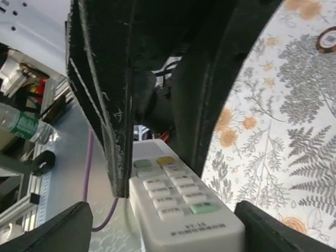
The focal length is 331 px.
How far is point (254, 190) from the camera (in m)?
0.437
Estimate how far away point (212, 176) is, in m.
0.495
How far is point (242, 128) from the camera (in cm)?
48.9
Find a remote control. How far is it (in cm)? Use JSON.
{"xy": [182, 230], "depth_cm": 11.9}
